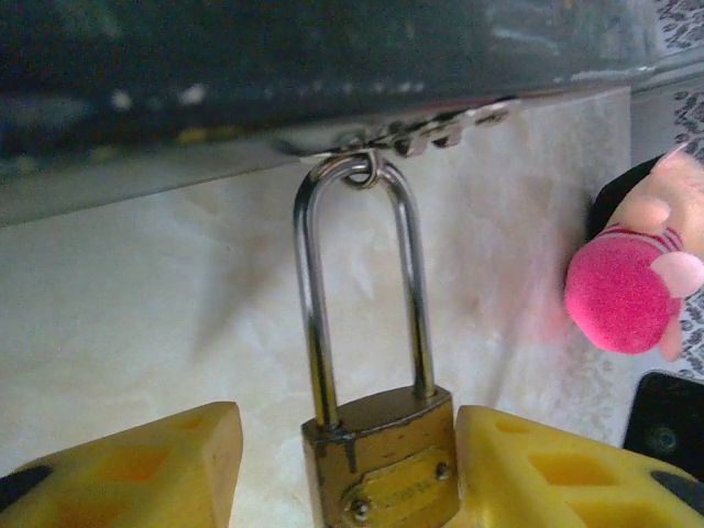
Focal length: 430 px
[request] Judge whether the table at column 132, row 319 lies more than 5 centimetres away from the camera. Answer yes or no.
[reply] yes
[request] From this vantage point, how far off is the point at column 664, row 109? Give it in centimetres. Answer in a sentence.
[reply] Its depth is about 57.2 centimetres.
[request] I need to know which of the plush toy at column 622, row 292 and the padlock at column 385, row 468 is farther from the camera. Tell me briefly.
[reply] Probably the plush toy.
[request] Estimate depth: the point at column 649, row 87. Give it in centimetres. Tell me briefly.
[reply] 57.6 centimetres or so.
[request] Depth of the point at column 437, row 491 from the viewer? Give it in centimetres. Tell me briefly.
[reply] Roughly 8.5 centimetres.
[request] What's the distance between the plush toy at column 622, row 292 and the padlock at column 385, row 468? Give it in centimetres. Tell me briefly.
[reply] Around 26.9 centimetres.
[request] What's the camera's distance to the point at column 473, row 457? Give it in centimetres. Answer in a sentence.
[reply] The camera is 8.1 centimetres from the point at column 473, row 457.
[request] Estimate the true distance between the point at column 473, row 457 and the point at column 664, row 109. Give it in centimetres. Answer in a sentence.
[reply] The distance is about 68.1 centimetres.
